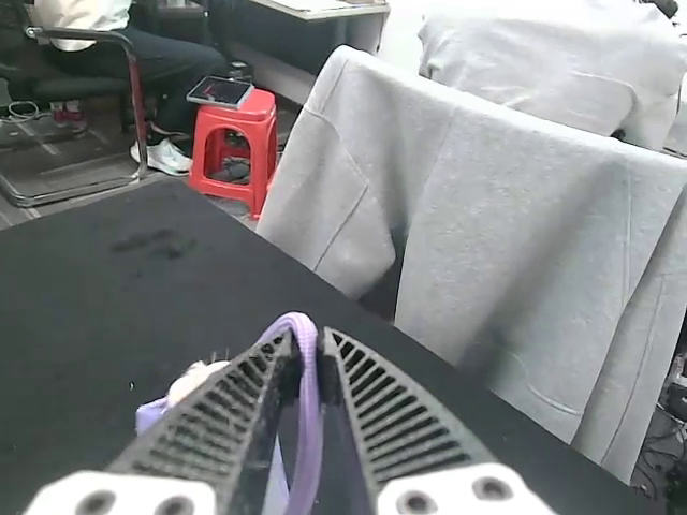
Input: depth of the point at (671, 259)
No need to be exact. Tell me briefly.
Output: The estimated depth of the point at (671, 259) from the camera is 22 in.
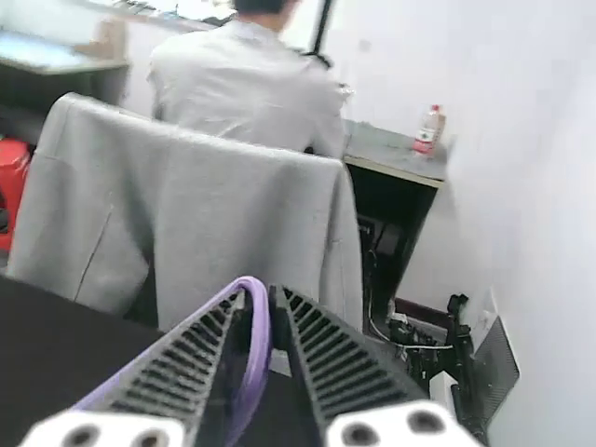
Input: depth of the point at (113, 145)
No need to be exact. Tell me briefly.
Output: The estimated depth of the point at (113, 145) from the camera is 26 in.
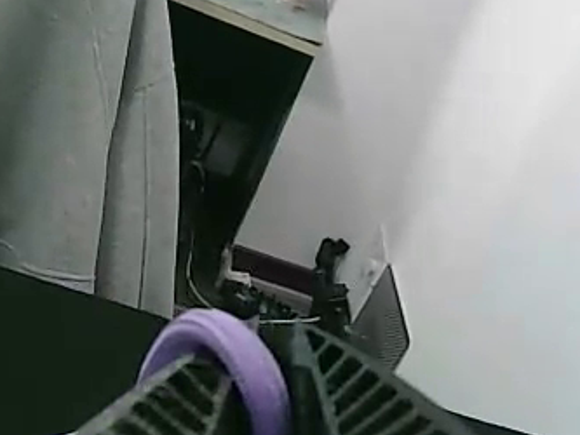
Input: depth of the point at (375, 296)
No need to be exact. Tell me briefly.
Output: The estimated depth of the point at (375, 296) from the camera is 66 in.
